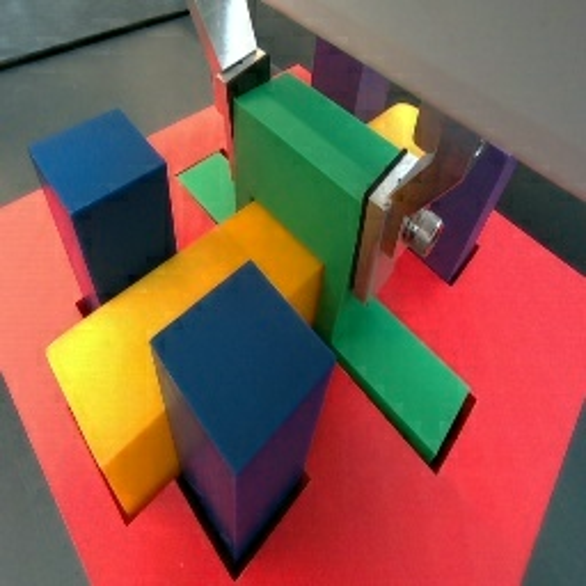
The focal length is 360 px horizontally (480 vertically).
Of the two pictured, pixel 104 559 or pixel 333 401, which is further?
pixel 333 401

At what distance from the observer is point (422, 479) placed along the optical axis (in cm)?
12.6

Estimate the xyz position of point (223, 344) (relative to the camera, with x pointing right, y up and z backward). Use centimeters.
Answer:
(-1.4, -0.9, -8.0)

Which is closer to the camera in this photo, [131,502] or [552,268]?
[131,502]

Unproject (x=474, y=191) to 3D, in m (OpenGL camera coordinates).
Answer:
(0.078, 0.032, -0.148)

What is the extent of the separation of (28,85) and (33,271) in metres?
0.24

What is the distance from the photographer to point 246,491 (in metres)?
0.08

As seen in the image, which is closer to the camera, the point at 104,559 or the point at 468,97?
the point at 468,97

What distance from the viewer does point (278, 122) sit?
0.12 meters

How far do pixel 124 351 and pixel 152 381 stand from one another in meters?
0.01

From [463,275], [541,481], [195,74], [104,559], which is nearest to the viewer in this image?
[104,559]

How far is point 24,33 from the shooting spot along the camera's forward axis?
0.33 metres

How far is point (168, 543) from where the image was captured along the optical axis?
10.8cm

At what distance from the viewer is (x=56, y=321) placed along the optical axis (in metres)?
0.14

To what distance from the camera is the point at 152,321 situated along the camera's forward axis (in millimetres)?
113

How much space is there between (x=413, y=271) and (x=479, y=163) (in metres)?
0.05

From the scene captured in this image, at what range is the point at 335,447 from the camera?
0.13m

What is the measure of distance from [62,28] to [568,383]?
446 millimetres

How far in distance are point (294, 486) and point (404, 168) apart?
9.2 centimetres

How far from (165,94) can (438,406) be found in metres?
0.31

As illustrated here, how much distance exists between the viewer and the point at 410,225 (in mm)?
108

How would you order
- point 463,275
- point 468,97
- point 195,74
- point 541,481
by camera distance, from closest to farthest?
1. point 468,97
2. point 541,481
3. point 463,275
4. point 195,74

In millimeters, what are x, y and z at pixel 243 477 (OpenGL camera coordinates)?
(-9, -28, -72)
